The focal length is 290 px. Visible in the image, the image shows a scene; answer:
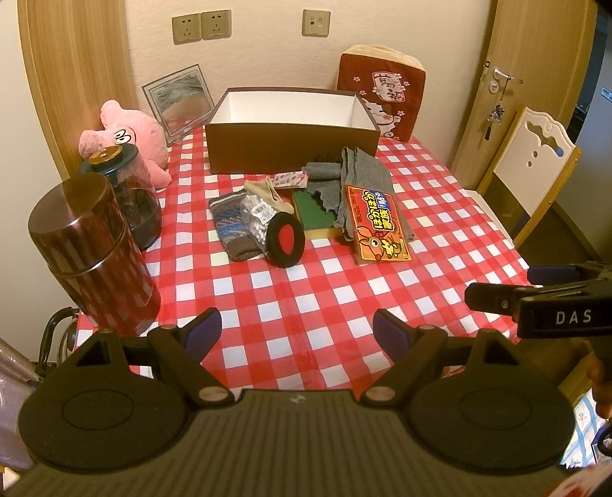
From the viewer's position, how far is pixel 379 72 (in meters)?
0.611

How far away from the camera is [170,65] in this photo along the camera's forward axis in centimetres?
66.5

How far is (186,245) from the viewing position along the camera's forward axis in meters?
0.439

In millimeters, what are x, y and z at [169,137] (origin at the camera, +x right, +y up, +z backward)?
(-325, 270, -644)

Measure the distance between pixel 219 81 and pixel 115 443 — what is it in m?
0.913

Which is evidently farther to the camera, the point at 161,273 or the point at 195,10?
the point at 195,10

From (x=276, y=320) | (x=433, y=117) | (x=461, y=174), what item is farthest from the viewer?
(x=461, y=174)

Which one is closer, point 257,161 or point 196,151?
point 257,161

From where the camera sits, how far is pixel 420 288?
0.403 meters

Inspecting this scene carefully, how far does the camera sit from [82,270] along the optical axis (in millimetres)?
223

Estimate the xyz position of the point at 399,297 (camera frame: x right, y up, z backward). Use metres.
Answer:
(0.148, -0.079, -0.391)

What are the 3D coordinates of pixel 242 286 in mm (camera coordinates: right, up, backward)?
(-76, -61, -395)

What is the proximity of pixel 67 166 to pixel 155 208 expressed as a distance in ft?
0.580

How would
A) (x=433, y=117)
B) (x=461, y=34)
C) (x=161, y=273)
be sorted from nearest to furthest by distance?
1. (x=161, y=273)
2. (x=461, y=34)
3. (x=433, y=117)

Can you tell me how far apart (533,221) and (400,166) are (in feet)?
2.433

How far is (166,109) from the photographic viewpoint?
61.5cm

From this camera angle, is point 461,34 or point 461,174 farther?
point 461,174

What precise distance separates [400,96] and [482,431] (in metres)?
0.766

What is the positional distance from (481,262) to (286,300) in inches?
14.12

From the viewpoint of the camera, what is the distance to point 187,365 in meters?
0.072

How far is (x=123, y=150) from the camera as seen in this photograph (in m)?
0.357

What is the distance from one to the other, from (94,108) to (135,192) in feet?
0.874

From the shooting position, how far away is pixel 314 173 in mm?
503
